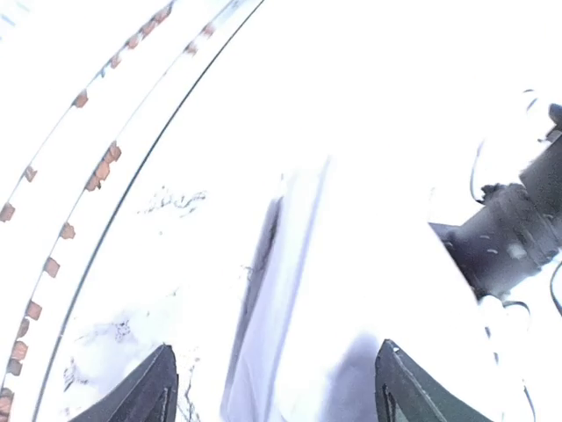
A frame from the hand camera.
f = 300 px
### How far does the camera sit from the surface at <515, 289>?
13.5 centimeters.

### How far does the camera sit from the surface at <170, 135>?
14.6 centimeters.

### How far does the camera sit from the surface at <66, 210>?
11.0 centimeters.

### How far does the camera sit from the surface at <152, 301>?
12.9 centimeters.

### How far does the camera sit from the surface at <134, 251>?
12.8 centimeters.

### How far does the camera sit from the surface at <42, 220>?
10.3 centimeters.

